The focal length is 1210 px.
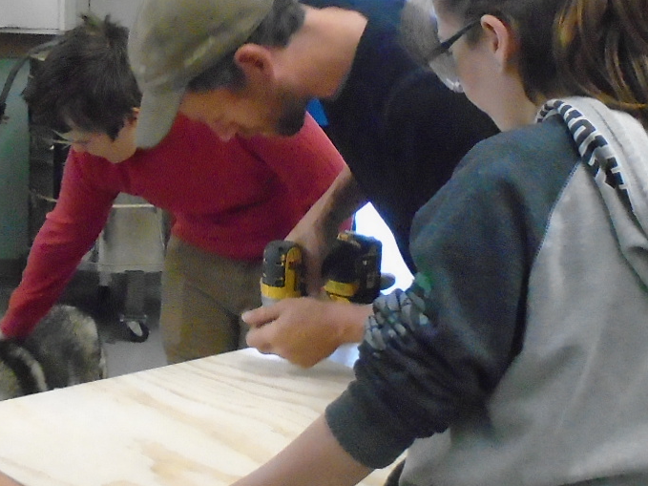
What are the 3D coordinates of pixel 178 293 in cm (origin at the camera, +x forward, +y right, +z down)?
(235, -28, 10)

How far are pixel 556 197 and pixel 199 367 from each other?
828 mm

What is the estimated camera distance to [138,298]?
14.7 ft

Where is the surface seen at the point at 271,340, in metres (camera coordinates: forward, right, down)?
(1.52, -0.07, 0.12)

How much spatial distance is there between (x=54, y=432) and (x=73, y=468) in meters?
0.10

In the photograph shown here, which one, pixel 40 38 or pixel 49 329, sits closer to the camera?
pixel 49 329

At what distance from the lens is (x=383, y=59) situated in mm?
1551

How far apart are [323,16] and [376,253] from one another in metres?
0.32

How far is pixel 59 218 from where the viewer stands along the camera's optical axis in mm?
2087

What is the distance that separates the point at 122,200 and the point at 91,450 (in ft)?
10.5

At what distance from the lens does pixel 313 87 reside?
1621mm

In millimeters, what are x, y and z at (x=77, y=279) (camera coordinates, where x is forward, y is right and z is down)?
(4830, -986, 144)

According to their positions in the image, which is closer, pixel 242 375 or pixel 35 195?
pixel 242 375

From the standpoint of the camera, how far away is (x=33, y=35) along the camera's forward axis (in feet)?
15.6

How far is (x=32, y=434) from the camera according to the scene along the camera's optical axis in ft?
4.34

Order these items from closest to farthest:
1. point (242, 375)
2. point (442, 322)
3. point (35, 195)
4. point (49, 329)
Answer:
point (442, 322), point (242, 375), point (49, 329), point (35, 195)

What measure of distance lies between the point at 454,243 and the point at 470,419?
150 mm

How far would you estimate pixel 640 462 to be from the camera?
0.89m

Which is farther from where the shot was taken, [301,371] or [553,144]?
[301,371]

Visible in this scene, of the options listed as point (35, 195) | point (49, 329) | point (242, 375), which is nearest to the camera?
point (242, 375)

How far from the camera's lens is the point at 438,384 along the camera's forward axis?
0.87 metres

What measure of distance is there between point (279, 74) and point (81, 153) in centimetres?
59

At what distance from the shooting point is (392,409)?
2.96 feet
